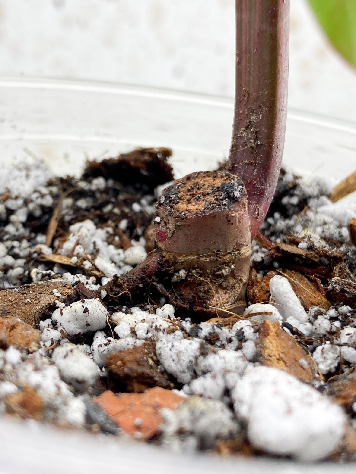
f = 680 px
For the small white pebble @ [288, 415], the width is 0.009 meters.
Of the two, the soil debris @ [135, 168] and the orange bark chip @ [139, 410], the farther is the soil debris.
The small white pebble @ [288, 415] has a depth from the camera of 0.079 meters.
